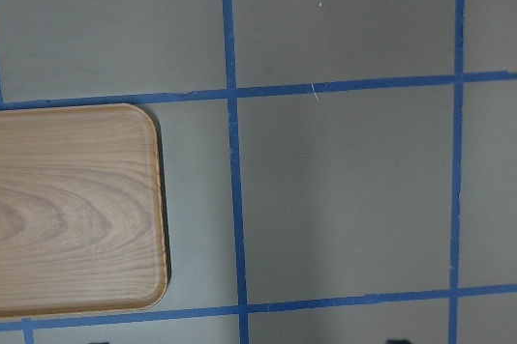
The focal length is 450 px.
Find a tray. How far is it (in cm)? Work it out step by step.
Position in the image: (31, 214)
Opposite edges: (21, 110), (34, 314)
Span in pixels = sqrt((34 - 21)^2 + (314 - 110)^2) = 204 px
Real span: about 22.5 cm
Depth = focal length * real span / span in pixels = 450 * 22.5 / 204 = 49.6 cm
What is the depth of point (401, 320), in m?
0.519
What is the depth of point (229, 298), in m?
0.509
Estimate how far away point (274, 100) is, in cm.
47.8
